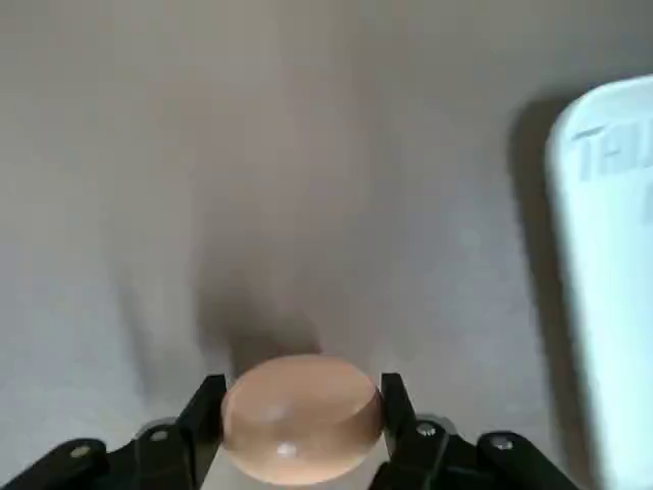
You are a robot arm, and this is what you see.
**Question:** For this image, determine the depth of the spot at (257, 18). [cm]
**Answer:** ~16.1 cm

**Question:** Quick check: how far is the spot at (87, 374) from the spot at (40, 175) (cm)?
**Answer:** ~8.0 cm

**Question:** whats closer to the camera the spot at (87, 374) or the spot at (242, 436)
**Answer:** The spot at (242, 436)

**Question:** How far away from the viewer does the spot at (486, 201) sit (cm)?
**Answer:** ~18.7 cm

**Question:** Judging from the image, how far is the spot at (91, 217) from the spot at (486, 201) (cm)?
**Answer:** ~17.2 cm

**Question:** Can you measure the spot at (242, 436) to the spot at (236, 102) (cm)?
**Answer:** ~12.5 cm

